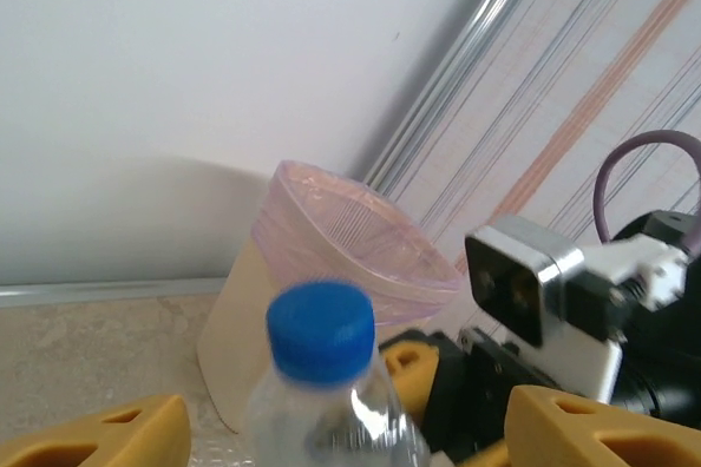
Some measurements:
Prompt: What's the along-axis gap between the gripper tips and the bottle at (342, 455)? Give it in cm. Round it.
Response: Approximately 2 cm.

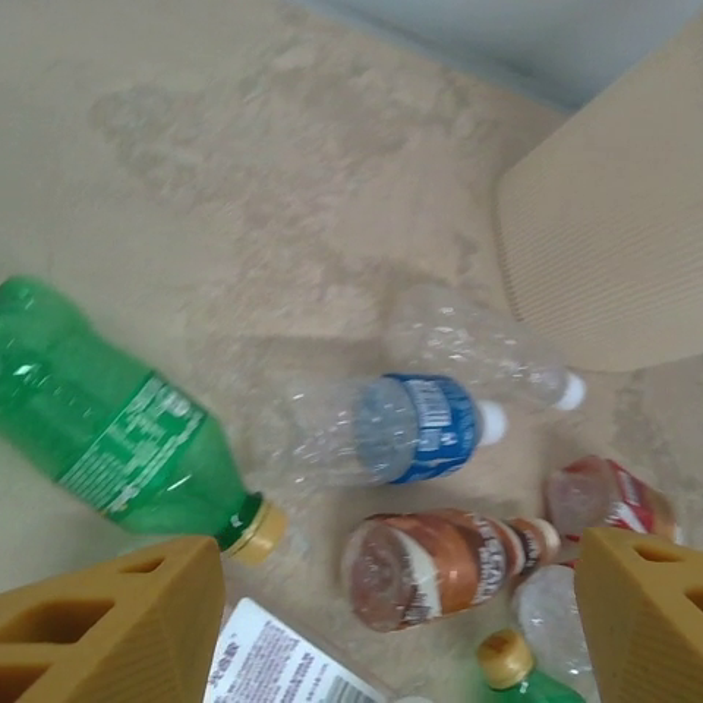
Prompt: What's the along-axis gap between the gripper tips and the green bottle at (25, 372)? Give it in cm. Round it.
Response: Approximately 12 cm.

